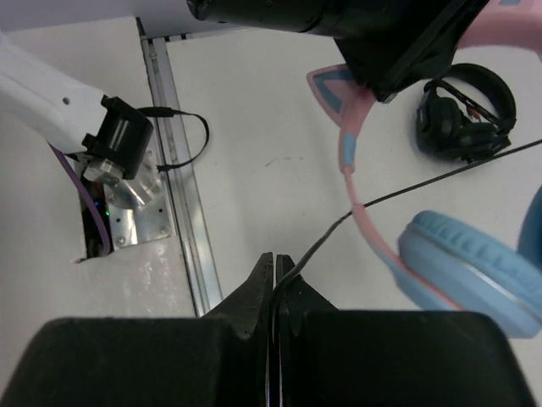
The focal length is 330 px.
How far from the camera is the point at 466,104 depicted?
1.799 ft

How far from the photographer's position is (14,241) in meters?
0.456

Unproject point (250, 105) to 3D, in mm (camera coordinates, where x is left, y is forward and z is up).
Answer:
(42, 554, 167)

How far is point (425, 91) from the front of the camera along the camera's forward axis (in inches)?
22.33

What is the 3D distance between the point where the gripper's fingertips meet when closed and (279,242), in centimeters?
34.7

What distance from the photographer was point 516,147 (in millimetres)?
585

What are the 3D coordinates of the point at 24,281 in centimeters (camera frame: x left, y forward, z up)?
(33.6, 44.2, -10.2)

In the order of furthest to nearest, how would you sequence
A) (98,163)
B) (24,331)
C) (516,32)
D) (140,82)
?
(140,82), (24,331), (98,163), (516,32)

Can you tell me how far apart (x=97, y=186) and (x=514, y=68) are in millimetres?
772

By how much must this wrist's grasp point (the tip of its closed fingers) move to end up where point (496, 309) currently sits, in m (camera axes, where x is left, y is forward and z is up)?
(-0.124, 0.033, -0.033)

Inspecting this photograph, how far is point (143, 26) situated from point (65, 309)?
0.480 metres

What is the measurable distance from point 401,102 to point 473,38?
383 mm

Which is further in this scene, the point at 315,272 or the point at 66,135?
the point at 315,272

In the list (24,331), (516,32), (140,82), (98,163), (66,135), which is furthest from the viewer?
(140,82)

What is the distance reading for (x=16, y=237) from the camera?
0.457m

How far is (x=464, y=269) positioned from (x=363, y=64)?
133mm

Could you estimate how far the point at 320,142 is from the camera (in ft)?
1.799

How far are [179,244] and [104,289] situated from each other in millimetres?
114

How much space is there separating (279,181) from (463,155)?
0.948ft

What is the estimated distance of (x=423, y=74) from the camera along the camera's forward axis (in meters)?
0.236

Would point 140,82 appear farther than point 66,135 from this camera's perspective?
Yes

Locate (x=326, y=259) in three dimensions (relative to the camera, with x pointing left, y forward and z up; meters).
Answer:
(-0.076, 0.495, -0.079)

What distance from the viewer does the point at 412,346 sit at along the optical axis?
0.106 feet

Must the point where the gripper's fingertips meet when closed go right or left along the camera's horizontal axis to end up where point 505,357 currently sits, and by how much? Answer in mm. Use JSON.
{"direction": "right", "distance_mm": 24}

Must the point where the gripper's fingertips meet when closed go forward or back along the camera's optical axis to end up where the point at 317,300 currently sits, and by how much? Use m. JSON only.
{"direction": "back", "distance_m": 0.058}

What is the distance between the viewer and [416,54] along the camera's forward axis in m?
0.172
